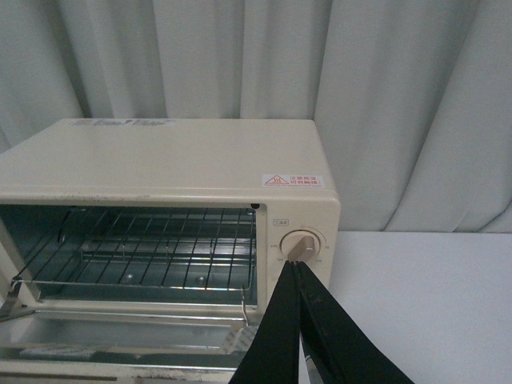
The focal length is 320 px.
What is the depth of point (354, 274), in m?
0.47
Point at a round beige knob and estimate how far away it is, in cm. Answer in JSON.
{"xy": [299, 244], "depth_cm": 28.5}
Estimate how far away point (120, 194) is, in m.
0.28
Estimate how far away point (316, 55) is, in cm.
39.6
